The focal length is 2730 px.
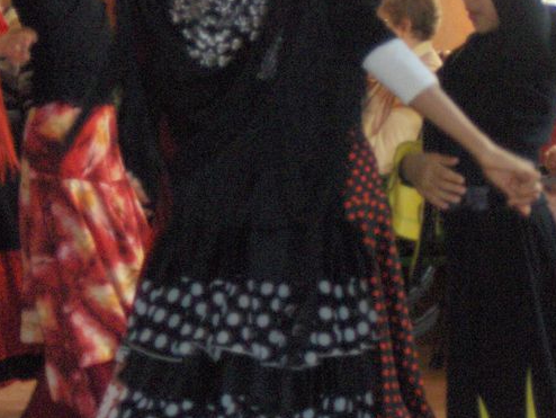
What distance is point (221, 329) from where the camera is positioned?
4.18m

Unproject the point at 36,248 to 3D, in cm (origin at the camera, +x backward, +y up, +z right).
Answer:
(-622, -9, -55)

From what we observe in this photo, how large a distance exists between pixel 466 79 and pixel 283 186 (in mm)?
504

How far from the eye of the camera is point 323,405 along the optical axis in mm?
4245

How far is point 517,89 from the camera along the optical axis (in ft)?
14.6

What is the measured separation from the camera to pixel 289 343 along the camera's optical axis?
417 cm

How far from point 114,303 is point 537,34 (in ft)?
6.71

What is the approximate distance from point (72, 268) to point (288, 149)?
209cm

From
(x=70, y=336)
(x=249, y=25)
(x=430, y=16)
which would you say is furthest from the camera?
(x=430, y=16)

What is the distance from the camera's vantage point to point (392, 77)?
4.03 meters

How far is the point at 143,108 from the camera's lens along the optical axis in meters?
4.34

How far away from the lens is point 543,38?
4335 millimetres

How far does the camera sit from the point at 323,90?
4116 mm

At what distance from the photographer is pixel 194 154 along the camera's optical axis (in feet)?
13.9

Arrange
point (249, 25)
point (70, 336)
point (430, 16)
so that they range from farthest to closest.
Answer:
1. point (430, 16)
2. point (70, 336)
3. point (249, 25)

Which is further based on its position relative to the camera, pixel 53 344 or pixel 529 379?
pixel 53 344

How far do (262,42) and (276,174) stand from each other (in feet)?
0.68

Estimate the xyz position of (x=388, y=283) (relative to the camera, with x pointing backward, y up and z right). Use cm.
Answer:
(-588, -16, 24)

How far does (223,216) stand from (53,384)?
2.07 m

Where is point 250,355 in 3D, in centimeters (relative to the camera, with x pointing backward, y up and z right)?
(-416, -22, -4)

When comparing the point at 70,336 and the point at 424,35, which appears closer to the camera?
the point at 70,336

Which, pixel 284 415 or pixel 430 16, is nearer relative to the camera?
pixel 284 415

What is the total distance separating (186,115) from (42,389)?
2.23 m
